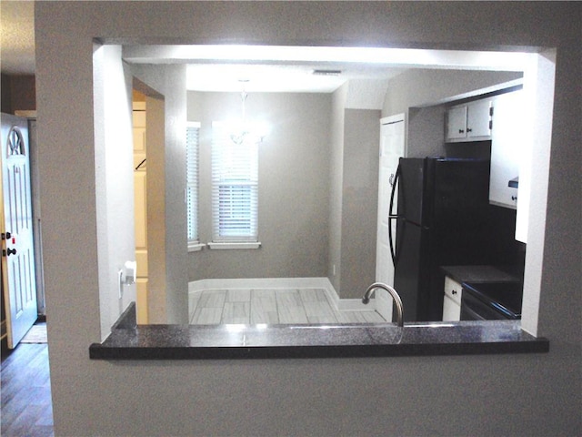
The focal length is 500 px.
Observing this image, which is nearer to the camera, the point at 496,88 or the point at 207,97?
the point at 496,88

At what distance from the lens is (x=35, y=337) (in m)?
4.62

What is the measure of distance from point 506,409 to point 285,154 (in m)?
4.62

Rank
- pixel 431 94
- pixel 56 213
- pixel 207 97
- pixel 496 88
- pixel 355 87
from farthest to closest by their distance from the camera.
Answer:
1. pixel 207 97
2. pixel 355 87
3. pixel 431 94
4. pixel 496 88
5. pixel 56 213

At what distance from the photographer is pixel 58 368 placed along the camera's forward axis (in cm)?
174

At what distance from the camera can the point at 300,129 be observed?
20.1 ft

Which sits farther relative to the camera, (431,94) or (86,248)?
(431,94)

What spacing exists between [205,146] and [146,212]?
10.7 ft

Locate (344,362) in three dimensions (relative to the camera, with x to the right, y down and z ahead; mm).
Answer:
(189, 513, 1785)

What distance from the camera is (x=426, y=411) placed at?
5.98 ft

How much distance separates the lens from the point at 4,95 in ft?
15.9

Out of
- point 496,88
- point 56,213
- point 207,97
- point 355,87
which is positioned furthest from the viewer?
point 207,97

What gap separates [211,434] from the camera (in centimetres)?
179

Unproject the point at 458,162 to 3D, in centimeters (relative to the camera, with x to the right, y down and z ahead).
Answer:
(121, -40, 361)

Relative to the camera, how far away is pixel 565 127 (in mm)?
1750

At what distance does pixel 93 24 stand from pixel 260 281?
4.91m

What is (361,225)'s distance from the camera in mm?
5445

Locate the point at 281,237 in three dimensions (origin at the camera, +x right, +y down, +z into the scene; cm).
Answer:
(-12, 23, 627)

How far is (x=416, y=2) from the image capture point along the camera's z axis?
1669mm

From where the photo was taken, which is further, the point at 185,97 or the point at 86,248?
the point at 185,97

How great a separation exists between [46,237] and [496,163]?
9.10 feet

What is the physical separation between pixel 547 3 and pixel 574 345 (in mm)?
1225

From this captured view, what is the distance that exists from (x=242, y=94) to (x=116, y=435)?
4.51 m
